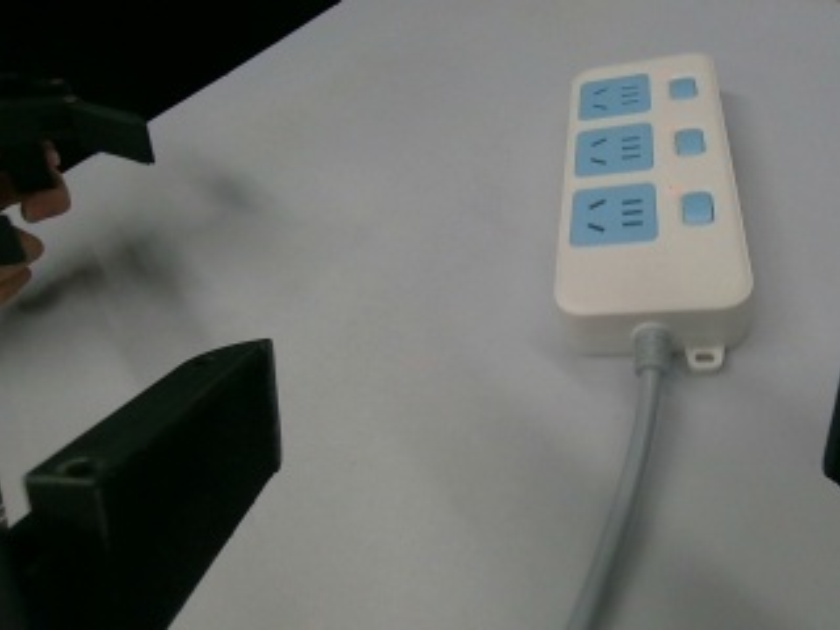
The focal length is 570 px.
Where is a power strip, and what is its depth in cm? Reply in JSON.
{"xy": [654, 269], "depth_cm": 21.0}
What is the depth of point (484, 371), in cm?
23.9
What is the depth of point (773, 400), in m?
0.198
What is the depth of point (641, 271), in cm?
21.1
